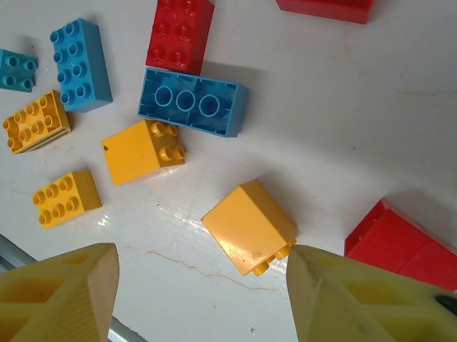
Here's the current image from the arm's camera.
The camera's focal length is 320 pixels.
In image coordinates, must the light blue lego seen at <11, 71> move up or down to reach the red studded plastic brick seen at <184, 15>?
Up.

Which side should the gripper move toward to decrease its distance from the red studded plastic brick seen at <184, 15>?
Left.

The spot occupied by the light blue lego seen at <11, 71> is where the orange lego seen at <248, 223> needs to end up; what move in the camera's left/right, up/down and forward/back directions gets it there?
Left: 182 millimeters, up: 103 millimeters, forward: 98 millimeters.

